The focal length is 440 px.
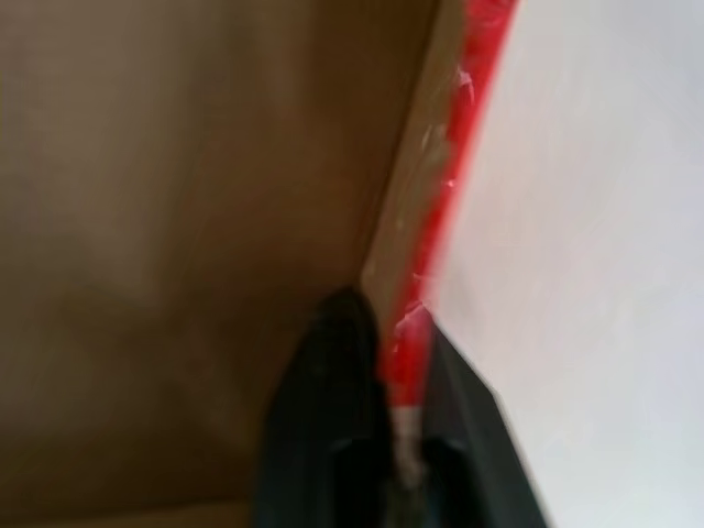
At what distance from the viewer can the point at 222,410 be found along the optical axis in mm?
93

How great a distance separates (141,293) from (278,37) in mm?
58

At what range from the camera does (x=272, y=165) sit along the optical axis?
89 mm

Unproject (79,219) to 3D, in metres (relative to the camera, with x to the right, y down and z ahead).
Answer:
(-0.052, -0.009, 0.083)

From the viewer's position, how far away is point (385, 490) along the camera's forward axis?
0.203 ft

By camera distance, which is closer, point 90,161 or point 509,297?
point 90,161

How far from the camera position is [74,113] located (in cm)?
8.1

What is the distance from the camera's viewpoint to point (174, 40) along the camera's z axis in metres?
0.082

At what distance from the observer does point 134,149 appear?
8.2cm

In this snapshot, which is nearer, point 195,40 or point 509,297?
point 195,40

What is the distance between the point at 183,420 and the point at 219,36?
79mm

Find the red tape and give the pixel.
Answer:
[459,154]

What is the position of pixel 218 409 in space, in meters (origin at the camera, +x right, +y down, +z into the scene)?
(-0.028, 0.031, 0.093)

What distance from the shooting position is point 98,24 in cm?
7.9

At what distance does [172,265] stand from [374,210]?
44mm

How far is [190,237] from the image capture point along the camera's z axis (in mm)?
87
